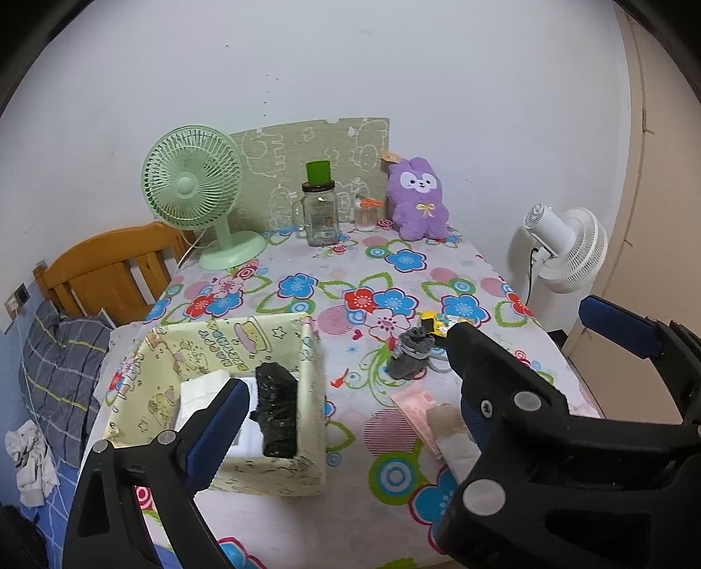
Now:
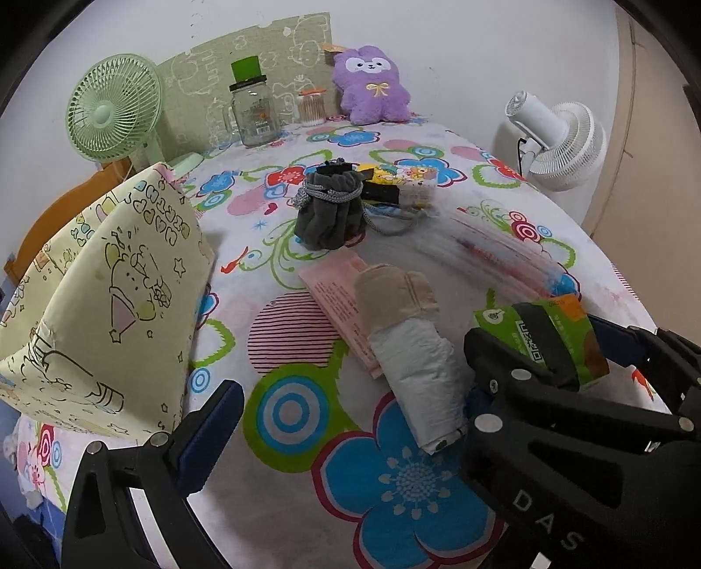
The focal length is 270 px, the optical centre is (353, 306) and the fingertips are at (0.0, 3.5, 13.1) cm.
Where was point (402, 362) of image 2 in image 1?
[453, 452]
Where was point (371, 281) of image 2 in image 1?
[439, 413]
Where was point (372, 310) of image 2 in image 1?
[440, 427]
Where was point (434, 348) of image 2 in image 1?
[469, 446]
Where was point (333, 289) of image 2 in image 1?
[415, 412]
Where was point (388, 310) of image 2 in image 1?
[446, 428]
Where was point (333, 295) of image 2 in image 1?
[415, 415]
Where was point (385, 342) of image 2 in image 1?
[445, 443]
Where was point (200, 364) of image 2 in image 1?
[332, 449]
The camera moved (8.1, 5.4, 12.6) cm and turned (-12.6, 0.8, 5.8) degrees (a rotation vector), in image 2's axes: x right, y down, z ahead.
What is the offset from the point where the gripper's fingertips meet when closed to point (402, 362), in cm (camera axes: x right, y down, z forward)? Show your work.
Same point in image 1: (453, 452)
Lens distortion: too large to triangulate
Depth ≈ 11.3 cm
Right of the camera = (x − centre x) × depth ÷ focal length = (402 − 353) × 11.3 ÷ 270 = 2.1 cm
Down from the camera = (y − centre y) × depth ÷ focal length = (362 − 306) × 11.3 ÷ 270 = 2.3 cm
From the fingertips = (right, down, depth) − fingertips = (2.1, 2.3, 11.3) − (0.0, 3.5, 13.1) = (2.1, -1.2, -1.8) cm
Is that point where the fingertips would close? maybe
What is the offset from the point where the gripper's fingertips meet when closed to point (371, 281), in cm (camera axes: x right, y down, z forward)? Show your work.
Same point in image 1: (439, 413)
Lens distortion: too large to triangulate
Depth ≈ 13.7 cm
Right of the camera = (x − centre x) × depth ÷ focal length = (371 − 353) × 13.7 ÷ 270 = 0.9 cm
Down from the camera = (y − centre y) × depth ÷ focal length = (281 − 306) × 13.7 ÷ 270 = -1.3 cm
From the fingertips = (right, down, depth) − fingertips = (0.9, -1.3, 13.7) − (0.0, 3.5, 13.1) = (0.9, -4.8, 0.6) cm
Is that point where the fingertips would close? no
